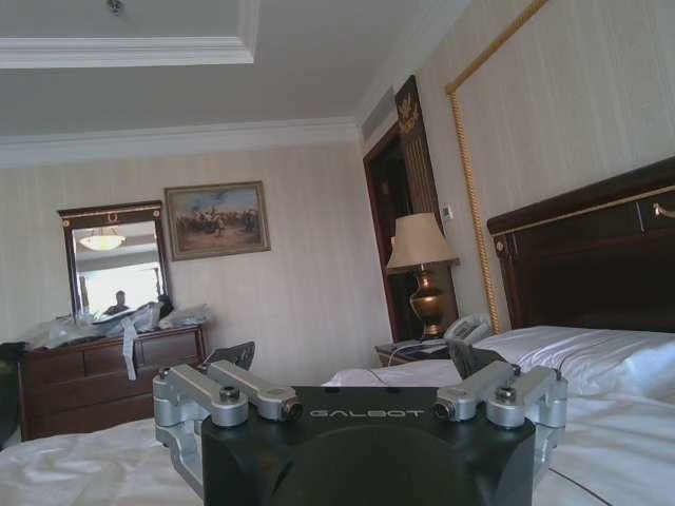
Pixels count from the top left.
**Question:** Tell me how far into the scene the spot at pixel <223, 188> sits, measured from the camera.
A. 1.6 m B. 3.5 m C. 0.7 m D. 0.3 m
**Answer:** B

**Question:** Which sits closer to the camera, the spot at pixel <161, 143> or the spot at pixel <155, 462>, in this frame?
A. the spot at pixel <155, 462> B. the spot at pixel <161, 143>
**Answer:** A

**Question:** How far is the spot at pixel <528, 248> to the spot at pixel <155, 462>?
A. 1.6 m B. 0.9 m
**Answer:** A

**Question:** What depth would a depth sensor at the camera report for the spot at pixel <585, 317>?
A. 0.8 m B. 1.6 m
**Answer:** B

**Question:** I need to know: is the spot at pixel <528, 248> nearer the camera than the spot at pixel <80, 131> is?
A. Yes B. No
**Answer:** A

